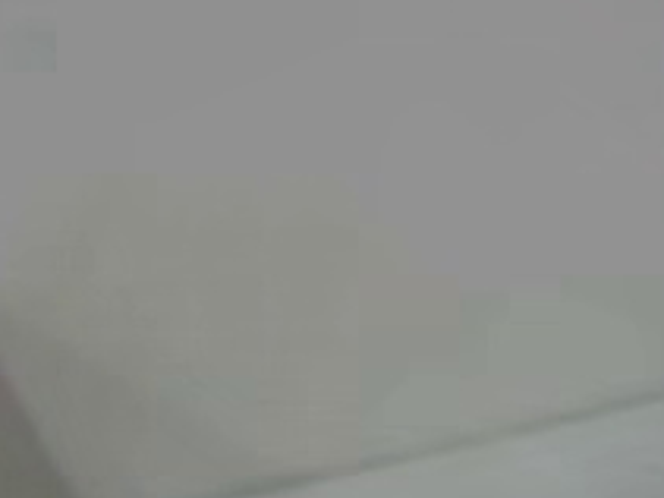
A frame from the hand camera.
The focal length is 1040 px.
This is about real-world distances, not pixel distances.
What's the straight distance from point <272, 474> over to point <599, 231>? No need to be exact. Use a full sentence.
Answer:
The vector from point <272, 474> to point <599, 231> has a length of 278 millimetres.
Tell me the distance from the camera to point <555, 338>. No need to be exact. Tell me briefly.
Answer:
Point <555, 338> lies at roughly 691 millimetres from the camera.
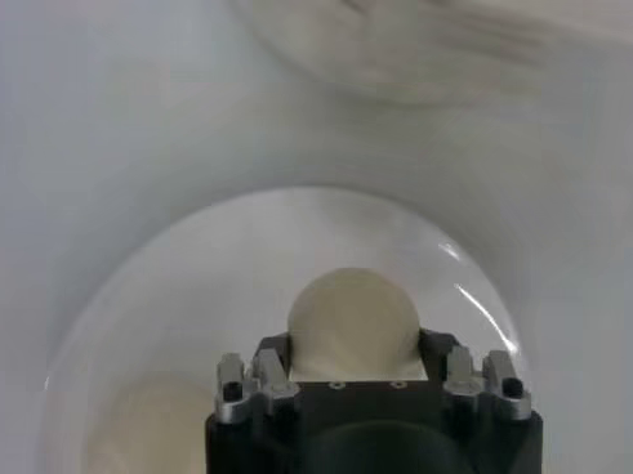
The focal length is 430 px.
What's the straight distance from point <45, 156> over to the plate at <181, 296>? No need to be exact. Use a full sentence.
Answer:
The vector from point <45, 156> to the plate at <181, 296> has a length of 120 millimetres.
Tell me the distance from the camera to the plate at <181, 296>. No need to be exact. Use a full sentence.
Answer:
The plate at <181, 296> lies at roughly 263 millimetres from the camera.
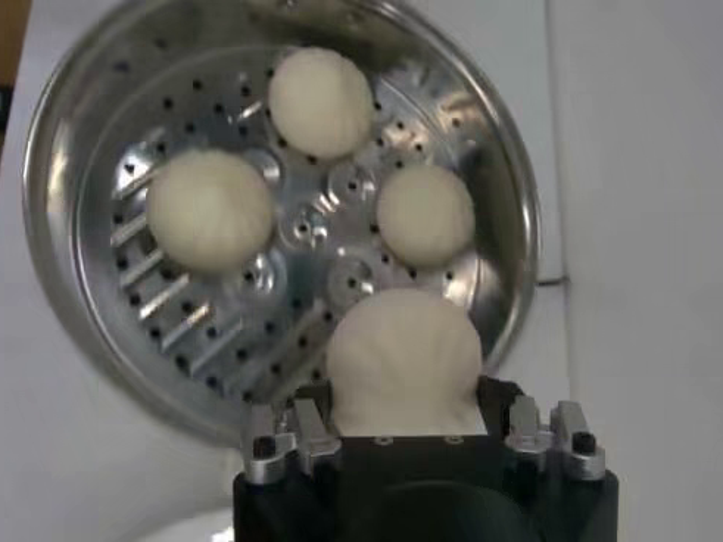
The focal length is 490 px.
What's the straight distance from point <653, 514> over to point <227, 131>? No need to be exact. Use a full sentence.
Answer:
The vector from point <653, 514> to point <227, 131> has a length of 506 millimetres.
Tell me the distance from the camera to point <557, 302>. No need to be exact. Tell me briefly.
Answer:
Point <557, 302> lies at roughly 565 millimetres from the camera.
